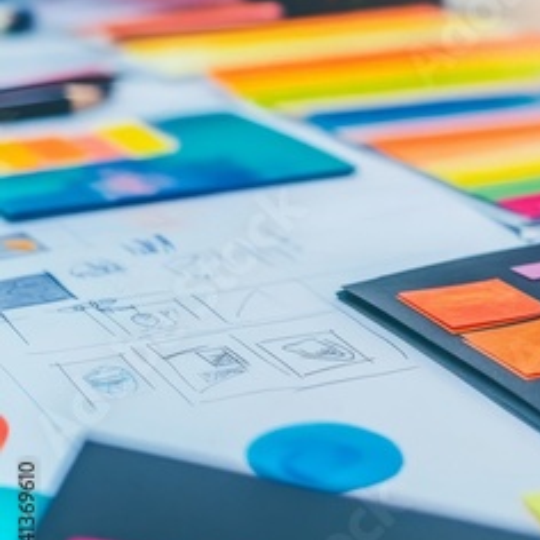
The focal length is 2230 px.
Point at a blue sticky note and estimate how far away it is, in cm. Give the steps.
Location: (326, 456)
Edges: (248, 454), (401, 461)
Size in pixels = √((401 - 248)² + (461 - 454)²) = 153 px
Actual size ≈ 4.0 cm
Depth = focal length × actual size / size in pixels = 2230 × 4.0 / 153 = 58.3 cm
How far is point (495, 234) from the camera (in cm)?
68.4
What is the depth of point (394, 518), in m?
0.557
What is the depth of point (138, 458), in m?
0.575
